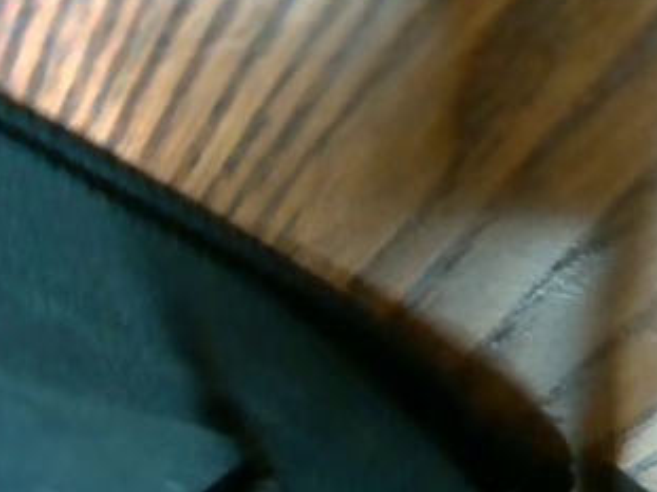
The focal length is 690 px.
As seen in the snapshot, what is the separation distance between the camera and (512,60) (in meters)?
0.058

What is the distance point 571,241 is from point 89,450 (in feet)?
0.255

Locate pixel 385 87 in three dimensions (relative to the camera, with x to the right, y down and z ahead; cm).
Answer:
(0.5, -1.5, 6.3)

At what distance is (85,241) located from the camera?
0.080 meters

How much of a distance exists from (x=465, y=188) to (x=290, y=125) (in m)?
0.018

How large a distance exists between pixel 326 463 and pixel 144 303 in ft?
0.109

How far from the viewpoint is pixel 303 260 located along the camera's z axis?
0.254 ft

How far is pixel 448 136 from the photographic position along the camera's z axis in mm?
64

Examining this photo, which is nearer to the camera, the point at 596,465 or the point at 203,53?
the point at 203,53

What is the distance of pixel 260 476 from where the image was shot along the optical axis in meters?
0.094

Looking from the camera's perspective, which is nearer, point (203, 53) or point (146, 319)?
point (203, 53)

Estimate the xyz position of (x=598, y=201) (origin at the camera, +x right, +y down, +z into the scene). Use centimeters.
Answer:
(2.7, -0.4, 6.5)

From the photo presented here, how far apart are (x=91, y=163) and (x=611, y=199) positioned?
5.3 centimetres

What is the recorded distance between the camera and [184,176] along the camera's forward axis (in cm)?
7.4

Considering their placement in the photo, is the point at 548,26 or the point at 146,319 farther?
the point at 146,319

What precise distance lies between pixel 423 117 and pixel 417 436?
0.043 m

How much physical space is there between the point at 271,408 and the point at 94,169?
0.122ft

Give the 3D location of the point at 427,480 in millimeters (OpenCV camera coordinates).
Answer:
(14, 32, 91)

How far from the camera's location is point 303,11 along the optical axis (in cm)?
6.0

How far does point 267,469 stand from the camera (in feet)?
0.327

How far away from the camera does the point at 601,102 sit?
5.9cm
